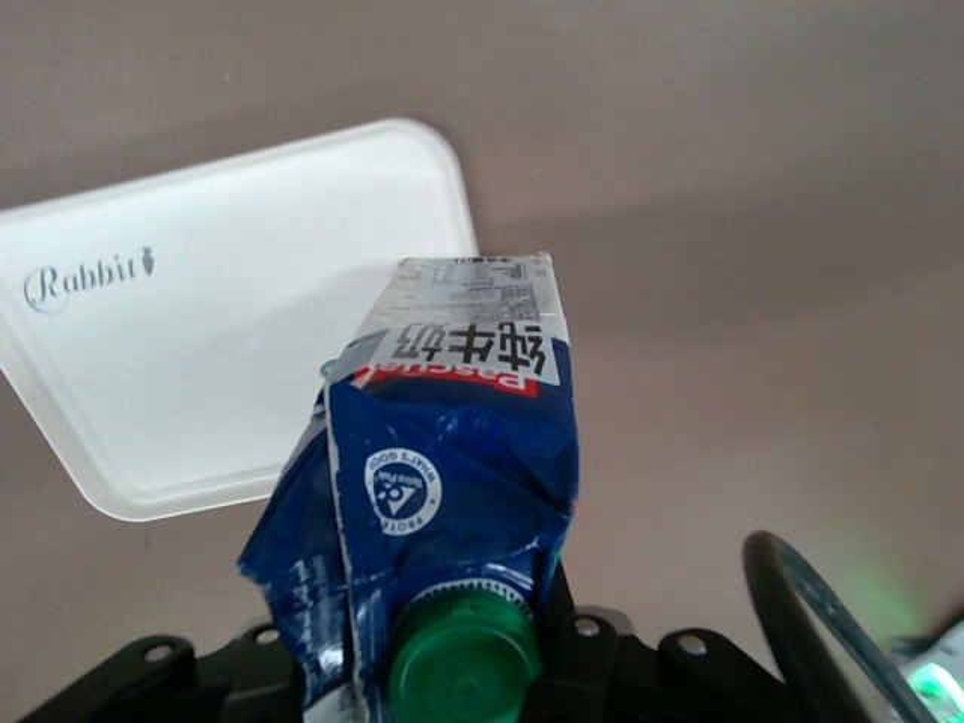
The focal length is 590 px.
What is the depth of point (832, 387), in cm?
40.5
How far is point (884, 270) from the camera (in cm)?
36.9
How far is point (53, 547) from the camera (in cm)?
44.0
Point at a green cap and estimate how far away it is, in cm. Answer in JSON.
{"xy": [467, 663], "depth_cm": 10.2}
